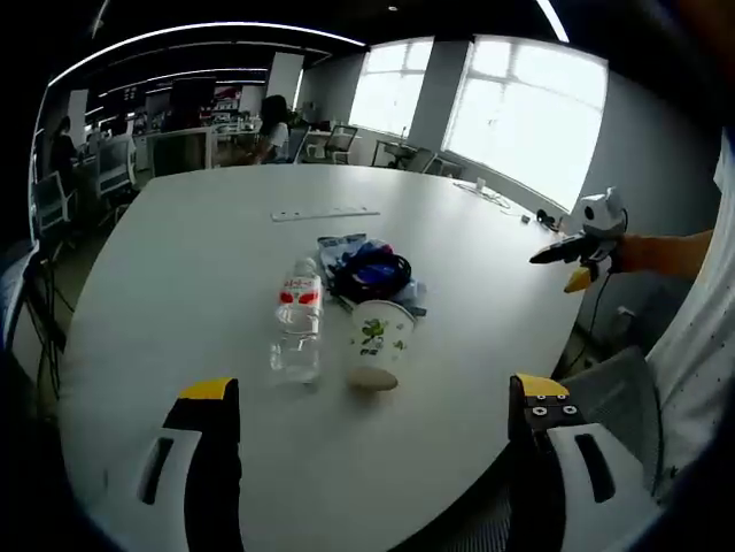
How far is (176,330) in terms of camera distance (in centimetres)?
22.8

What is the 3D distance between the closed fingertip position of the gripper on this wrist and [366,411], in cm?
13.7

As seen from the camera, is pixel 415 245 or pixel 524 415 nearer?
pixel 524 415

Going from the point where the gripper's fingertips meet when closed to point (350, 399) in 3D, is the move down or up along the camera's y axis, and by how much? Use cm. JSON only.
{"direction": "down", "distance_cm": 8.2}

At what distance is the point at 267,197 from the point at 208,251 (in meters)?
0.307

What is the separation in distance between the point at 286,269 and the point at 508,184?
2.547 m

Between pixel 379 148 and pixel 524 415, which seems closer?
pixel 524 415

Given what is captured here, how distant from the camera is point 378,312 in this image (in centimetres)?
26.3

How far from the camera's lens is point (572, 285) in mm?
242

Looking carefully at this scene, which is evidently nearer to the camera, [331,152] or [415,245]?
[415,245]

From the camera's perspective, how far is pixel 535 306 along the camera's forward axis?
469 millimetres

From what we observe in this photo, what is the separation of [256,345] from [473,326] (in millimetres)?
326

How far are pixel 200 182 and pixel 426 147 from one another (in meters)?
2.900

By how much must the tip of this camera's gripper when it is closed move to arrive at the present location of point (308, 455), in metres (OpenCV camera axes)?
(-0.058, 0.116, 0.046)

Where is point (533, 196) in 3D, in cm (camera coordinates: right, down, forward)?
(160.1, -78.4, 197.3)

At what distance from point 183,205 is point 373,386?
0.660 metres

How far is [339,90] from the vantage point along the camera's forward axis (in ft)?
13.295

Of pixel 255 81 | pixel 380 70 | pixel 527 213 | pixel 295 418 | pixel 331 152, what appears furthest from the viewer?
pixel 255 81

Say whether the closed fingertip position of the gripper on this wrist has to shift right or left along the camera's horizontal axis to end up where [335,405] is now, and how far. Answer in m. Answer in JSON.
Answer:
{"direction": "left", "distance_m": 0.037}

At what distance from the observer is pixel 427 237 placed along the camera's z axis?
2.038ft

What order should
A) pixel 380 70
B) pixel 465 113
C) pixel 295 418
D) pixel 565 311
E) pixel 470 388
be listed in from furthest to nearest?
pixel 380 70 > pixel 465 113 > pixel 565 311 > pixel 470 388 > pixel 295 418

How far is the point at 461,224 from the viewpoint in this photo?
78.4 cm

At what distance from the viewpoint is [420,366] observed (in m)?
0.289

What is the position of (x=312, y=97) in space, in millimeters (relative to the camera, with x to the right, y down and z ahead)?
(-1575, -4523, 4869)

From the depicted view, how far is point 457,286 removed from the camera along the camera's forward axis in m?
0.460

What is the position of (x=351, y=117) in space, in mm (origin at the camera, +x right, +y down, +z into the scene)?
(-435, -3022, 3998)

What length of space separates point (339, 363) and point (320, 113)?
6.017 m
